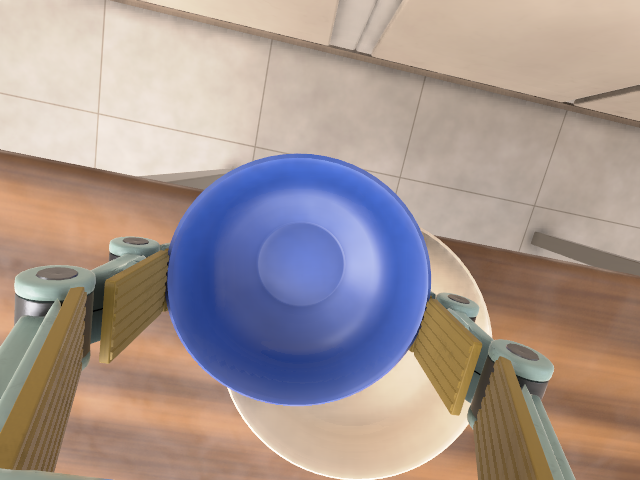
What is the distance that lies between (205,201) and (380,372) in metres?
0.123

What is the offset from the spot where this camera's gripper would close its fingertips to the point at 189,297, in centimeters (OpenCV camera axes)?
(-5.5, 0.4, -2.2)

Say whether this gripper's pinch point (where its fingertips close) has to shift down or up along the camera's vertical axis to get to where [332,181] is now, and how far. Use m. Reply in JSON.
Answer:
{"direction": "up", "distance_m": 0.056}

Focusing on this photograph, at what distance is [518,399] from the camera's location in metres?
0.095

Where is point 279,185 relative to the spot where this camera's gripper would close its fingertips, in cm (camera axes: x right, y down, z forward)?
(-0.9, -5.5, -1.4)

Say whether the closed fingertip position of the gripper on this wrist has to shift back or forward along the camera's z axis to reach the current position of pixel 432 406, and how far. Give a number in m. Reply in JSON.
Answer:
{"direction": "forward", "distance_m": 0.034}

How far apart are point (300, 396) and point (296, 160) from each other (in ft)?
0.402

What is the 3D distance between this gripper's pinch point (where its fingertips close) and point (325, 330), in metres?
0.036

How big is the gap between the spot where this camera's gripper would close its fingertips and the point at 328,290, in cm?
2.4

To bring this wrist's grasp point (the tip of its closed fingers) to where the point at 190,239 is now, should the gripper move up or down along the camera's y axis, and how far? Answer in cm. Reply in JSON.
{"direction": "up", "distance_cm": 2.6}

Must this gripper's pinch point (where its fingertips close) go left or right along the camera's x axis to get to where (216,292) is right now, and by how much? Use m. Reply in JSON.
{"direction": "left", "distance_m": 0.047}

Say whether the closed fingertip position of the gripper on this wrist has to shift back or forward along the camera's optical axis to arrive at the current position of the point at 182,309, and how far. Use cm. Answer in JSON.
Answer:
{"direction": "back", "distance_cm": 2.8}

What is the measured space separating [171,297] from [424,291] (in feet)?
0.405

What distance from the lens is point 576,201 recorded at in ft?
3.581

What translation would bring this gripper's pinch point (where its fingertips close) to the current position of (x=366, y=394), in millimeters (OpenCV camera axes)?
(47, 90, 56)

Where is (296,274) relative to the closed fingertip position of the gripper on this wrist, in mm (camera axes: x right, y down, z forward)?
(-2, -4, 11)

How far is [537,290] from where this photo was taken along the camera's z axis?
278 millimetres

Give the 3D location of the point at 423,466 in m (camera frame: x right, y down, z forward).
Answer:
(0.095, 0.208, 0.312)

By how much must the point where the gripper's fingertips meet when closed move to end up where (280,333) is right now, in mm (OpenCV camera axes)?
(-12, 32, 11)

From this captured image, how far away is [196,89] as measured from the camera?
967 mm
